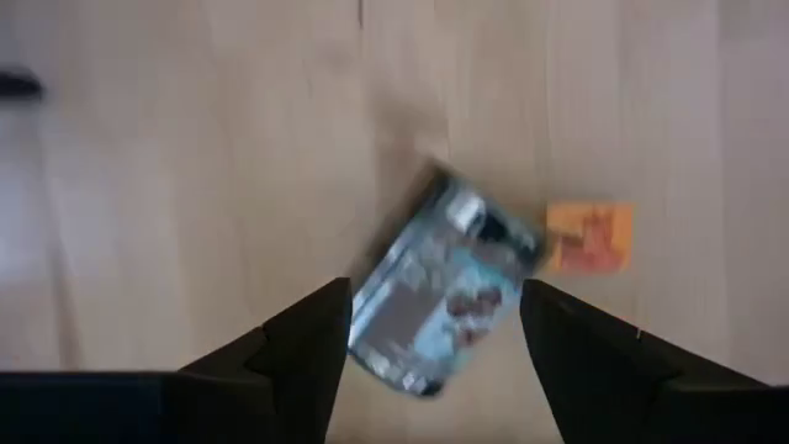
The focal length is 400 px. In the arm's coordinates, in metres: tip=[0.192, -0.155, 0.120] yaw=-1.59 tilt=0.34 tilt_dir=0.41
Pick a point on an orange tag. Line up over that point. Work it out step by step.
Orange tag: pixel (591, 238)
Spot straight below the gripper: (445, 257)
Error right in the picture ≈ 0.077 m
Error up in the picture ≈ 0.007 m
Picture right, in the arm's axes = (cos(yaw), sin(yaw)) = (cos(-1.59), sin(-1.59)) = (-0.019, -1.000)
Picture up, in the arm's axes = (-sin(yaw), cos(yaw)) = (1.000, -0.019)
Move = error right · picture right + error up · picture up = 0.077 · (-0.019, -1.000) + 0.007 · (1.000, -0.019) = (0.006, -0.077) m
New position = tip + move = (0.192, -0.155) + (0.006, -0.077) = (0.198, -0.232) m
Distance to move = √(0.006² + (-0.077)²) = 0.077 m
Lined up before moving (within 0.02 m)? 0.077 ≥ 0.02, so no
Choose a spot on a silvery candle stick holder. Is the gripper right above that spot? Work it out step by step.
Silvery candle stick holder: pixel (438, 296)
Spot straight below the gripper: (445, 257)
Error right in the picture ≈ -0.004 m
Error up in the picture ≈ -0.019 m
Picture right, in the arm's axes = (cos(yaw), sin(yaw)) = (cos(-1.59), sin(-1.59)) = (-0.019, -1.000)
Picture up, in the arm's axes = (-sin(yaw), cos(yaw)) = (1.000, -0.019)
Move = error right · picture right + error up · picture up = -0.004 · (-0.019, -1.000) + (-0.019) · (1.000, -0.019) = (-0.019, 0.004) m
New position = tip + move = (0.192, -0.155) + (-0.019, 0.004) = (0.173, -0.151) m
Distance to move = √((-0.019)² + 0.004²) = 0.019 m
Lined up (within 0.02 m)? 0.019 < 0.02, so yes
